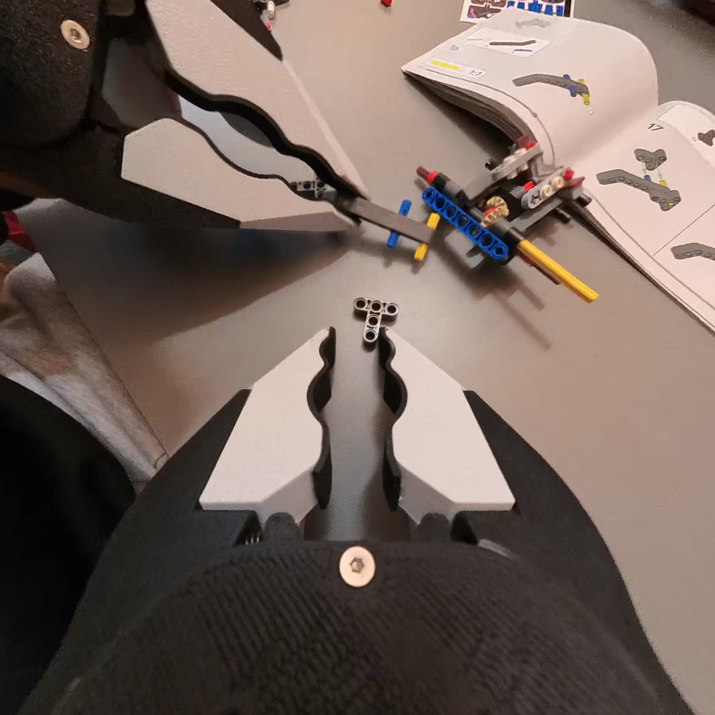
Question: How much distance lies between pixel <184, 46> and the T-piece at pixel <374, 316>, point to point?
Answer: 4.7 inches

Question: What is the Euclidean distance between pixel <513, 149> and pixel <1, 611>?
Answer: 11.5 inches

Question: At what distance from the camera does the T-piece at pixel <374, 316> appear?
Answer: 6.1 inches

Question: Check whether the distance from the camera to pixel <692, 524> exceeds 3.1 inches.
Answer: yes

